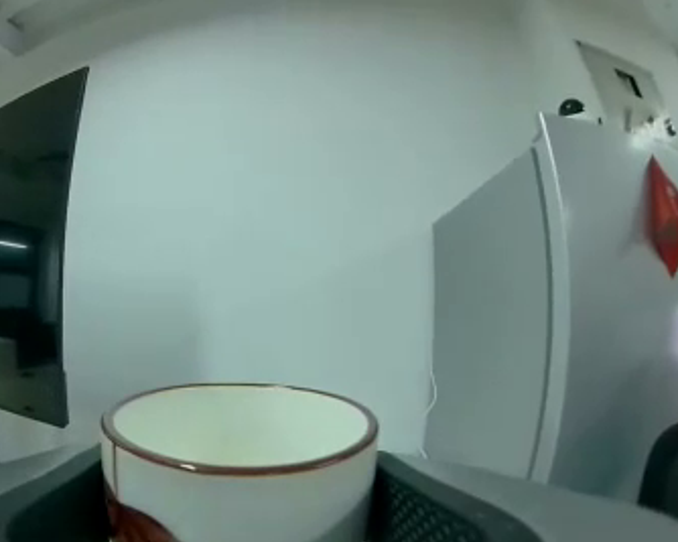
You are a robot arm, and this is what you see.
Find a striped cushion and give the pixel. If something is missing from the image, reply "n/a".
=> n/a
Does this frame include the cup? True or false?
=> True
